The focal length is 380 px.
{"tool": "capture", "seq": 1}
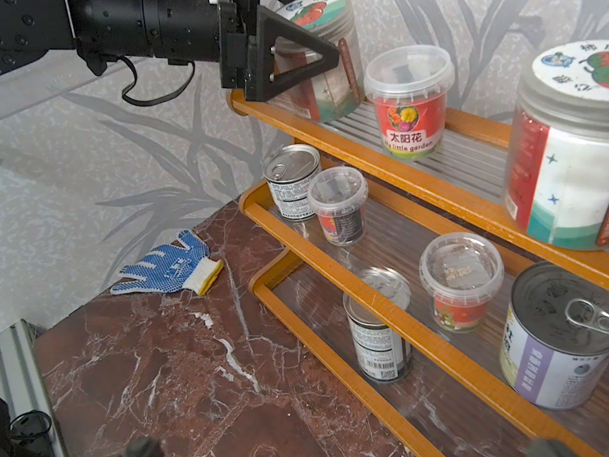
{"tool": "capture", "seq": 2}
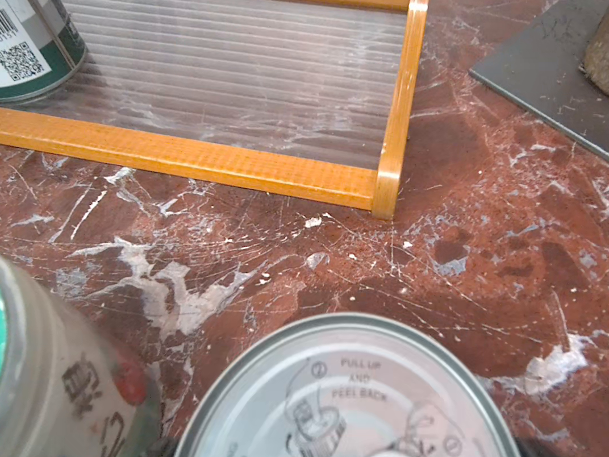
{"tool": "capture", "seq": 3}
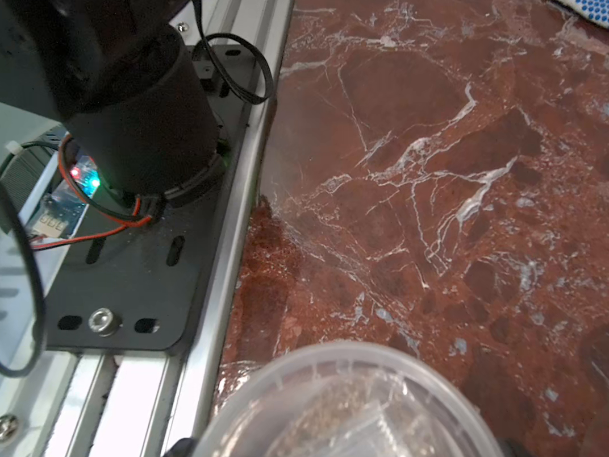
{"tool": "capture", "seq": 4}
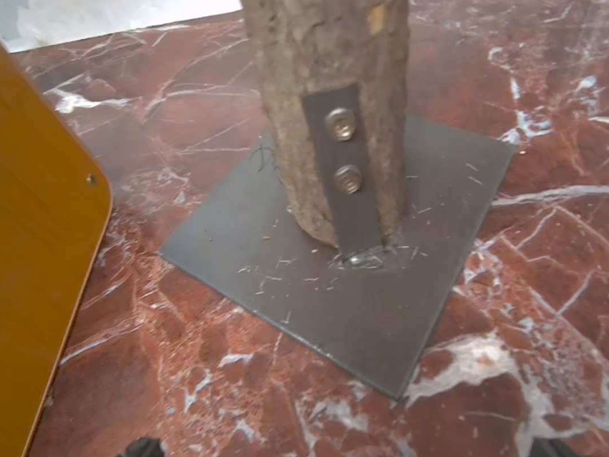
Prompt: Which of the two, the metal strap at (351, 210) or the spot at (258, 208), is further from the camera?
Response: spot at (258, 208)

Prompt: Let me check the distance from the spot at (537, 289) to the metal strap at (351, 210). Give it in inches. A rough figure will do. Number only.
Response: 3

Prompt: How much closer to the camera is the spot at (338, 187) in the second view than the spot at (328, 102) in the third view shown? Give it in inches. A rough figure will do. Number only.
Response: 2

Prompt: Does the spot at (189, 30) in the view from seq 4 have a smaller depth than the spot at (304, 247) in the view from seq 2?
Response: no

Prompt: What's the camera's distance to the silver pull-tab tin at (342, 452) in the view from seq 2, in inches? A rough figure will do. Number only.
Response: 3

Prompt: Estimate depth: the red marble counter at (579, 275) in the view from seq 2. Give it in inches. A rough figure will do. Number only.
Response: 7

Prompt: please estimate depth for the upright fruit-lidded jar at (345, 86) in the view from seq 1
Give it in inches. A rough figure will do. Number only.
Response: 15

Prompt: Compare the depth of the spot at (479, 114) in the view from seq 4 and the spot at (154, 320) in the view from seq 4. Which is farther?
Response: spot at (479, 114) in the view from seq 4

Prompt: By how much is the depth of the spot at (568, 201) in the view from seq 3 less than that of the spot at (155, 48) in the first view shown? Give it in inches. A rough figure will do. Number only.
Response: 6

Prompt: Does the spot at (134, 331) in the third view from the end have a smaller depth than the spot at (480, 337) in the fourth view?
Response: no

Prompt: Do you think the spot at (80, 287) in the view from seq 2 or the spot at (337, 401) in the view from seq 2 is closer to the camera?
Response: spot at (337, 401) in the view from seq 2

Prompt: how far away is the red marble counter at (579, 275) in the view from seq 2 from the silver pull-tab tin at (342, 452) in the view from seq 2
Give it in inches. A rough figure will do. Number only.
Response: 6

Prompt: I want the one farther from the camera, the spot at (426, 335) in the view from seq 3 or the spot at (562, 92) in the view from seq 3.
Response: spot at (562, 92) in the view from seq 3

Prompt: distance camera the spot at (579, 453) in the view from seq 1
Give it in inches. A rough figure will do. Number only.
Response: 10

